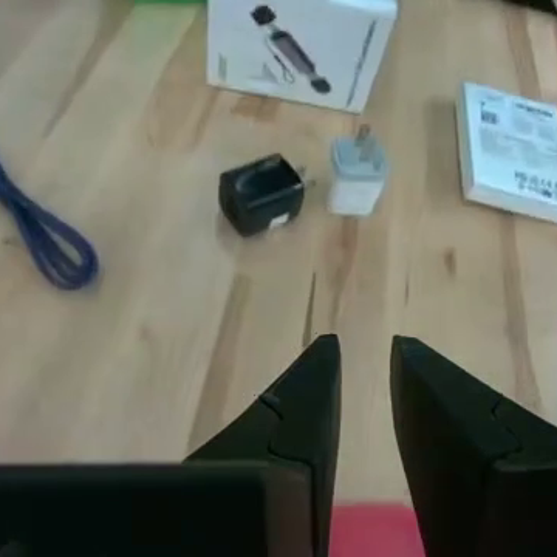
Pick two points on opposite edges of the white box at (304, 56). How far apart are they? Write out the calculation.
Actual size ~ 11.7 cm
Edge pixels: (208, 56), (381, 56)
Apparent size = 381 - 208 = 173 px
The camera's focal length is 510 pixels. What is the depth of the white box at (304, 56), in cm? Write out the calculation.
Depth = focal length * actual size / apparent size = 510 * 11.7 / 173 = 34.5 cm
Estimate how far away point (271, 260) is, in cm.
29.1
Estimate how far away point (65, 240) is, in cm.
26.2
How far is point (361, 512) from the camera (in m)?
0.226
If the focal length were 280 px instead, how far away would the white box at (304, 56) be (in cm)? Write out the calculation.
Depth = focal length * actual size / apparent size = 280 * 11.7 / 173 = 18.9 cm
